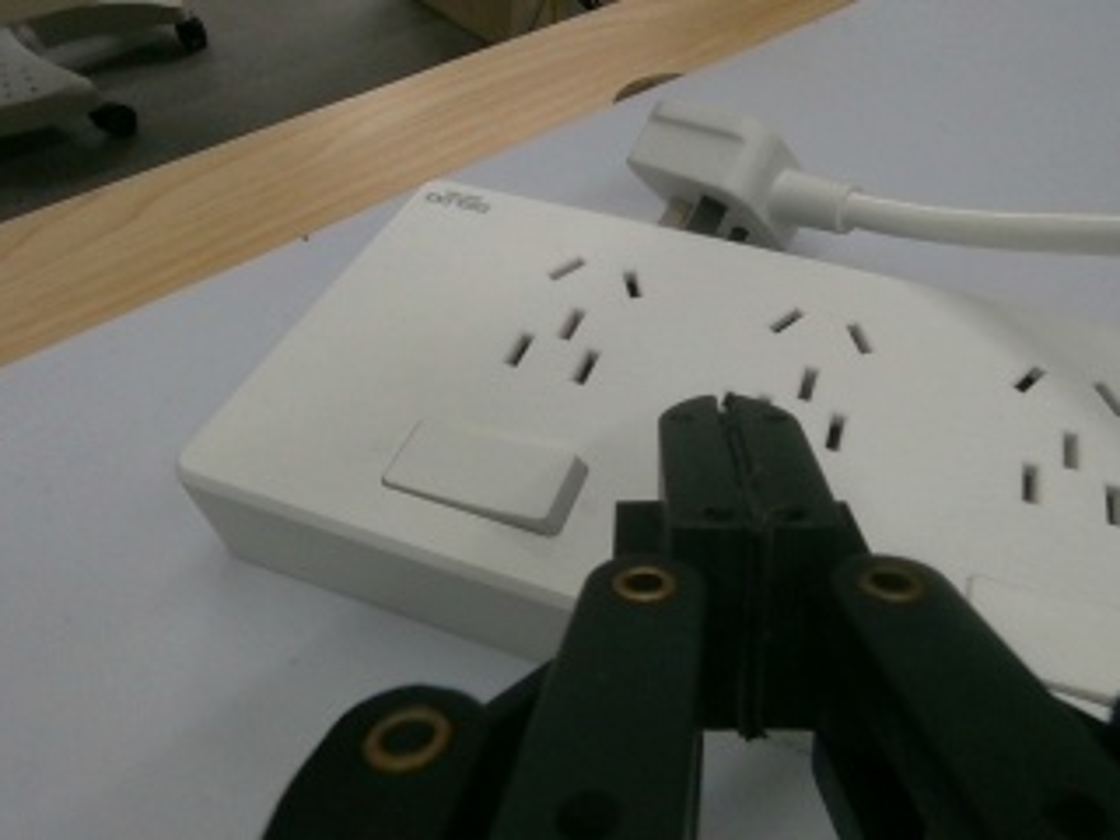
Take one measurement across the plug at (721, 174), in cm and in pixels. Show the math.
Physical size ≈ 4.9 cm
Edge pixels: (630, 151), (840, 204)
Size in pixels = √((840 − 630)² + (204 − 151)²) = 217 px
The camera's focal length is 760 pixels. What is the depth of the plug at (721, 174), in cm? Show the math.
Distance = focal length × physical size / size in pixels = 760 × 4.9 / 217 = 17.2 cm
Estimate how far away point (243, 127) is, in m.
1.389
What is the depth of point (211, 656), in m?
0.125
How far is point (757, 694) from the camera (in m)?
0.079
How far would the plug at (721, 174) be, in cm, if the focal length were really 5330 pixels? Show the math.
Distance = focal length × physical size / size in pixels = 5330 × 4.9 / 217 = 120.4 cm
